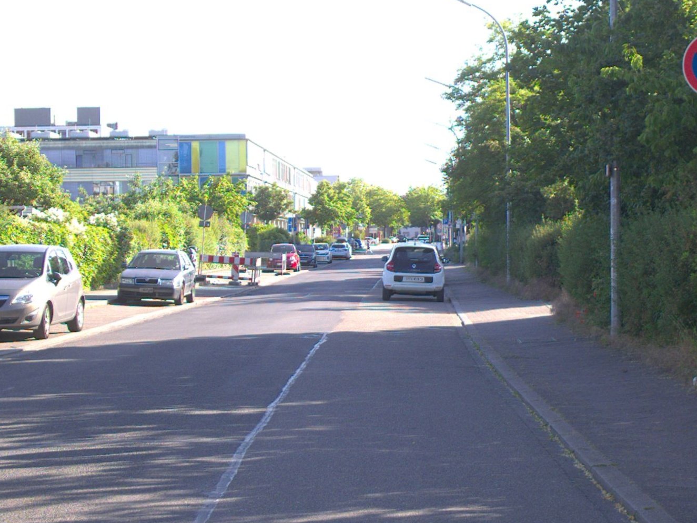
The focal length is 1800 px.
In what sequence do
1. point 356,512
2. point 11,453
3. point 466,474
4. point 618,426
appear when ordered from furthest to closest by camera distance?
1. point 618,426
2. point 11,453
3. point 466,474
4. point 356,512

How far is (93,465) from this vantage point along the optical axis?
39.8 feet

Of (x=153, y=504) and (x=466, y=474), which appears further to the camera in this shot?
(x=466, y=474)

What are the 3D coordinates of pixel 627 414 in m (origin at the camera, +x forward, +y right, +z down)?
(14.81, 2.29, 1.25)

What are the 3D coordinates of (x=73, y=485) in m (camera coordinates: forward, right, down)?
(11.10, -1.70, 1.37)

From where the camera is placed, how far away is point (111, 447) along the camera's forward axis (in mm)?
13100

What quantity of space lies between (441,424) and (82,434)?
9.43 ft

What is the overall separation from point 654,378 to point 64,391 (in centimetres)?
587

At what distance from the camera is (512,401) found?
16.4 meters

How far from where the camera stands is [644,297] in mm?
23990

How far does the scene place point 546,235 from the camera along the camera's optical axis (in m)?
45.1

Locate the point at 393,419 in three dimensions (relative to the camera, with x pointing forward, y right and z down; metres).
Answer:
(14.84, 0.37, 1.29)

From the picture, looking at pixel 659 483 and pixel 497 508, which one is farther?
pixel 659 483

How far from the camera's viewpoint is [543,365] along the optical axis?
2027cm

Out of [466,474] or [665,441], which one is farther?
[665,441]

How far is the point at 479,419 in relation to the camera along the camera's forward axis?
14.8 meters

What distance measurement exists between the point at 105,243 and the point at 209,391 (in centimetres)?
3628

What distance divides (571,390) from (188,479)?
6.59 m

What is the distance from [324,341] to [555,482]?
1458cm

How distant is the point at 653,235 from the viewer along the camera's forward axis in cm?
2251

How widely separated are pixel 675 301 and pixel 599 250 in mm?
7424

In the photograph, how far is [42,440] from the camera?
13813 mm

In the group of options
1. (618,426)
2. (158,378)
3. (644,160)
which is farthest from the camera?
(644,160)
